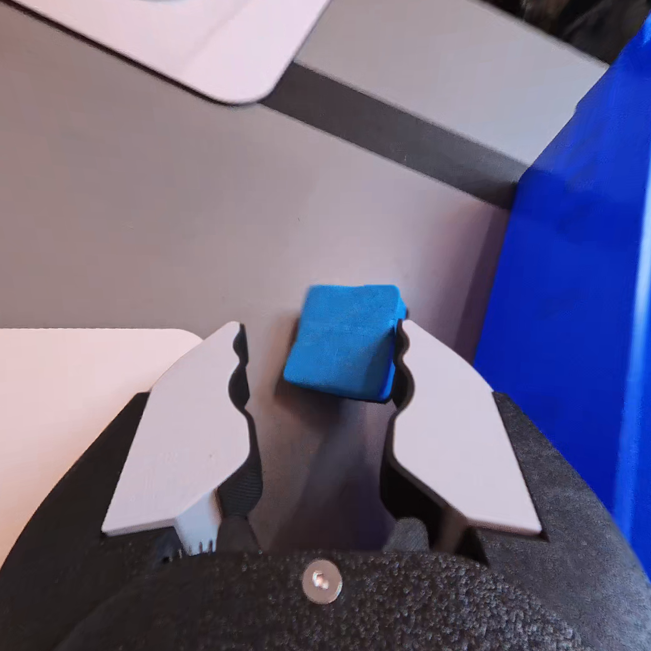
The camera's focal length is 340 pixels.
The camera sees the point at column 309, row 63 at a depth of 24.3 centimetres.
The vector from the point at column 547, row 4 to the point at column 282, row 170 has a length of 202.2 centimetres.
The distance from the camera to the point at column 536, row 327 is 14.5 centimetres.
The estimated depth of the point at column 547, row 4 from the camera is 150.3 centimetres.
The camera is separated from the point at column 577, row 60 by 30.3 centimetres.
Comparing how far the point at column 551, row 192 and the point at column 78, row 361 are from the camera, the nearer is the point at column 78, row 361.
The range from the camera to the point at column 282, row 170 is 21.3 centimetres.
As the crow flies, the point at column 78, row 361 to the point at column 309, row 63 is 24.0 centimetres.
